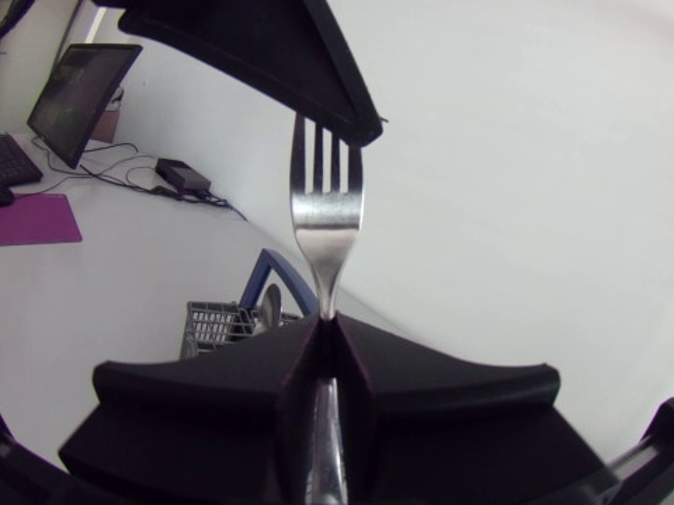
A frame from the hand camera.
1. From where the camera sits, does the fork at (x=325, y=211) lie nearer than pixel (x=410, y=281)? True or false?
True.
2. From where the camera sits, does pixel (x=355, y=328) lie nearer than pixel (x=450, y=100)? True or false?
True.
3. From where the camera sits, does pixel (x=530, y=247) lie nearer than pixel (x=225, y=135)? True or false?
True.
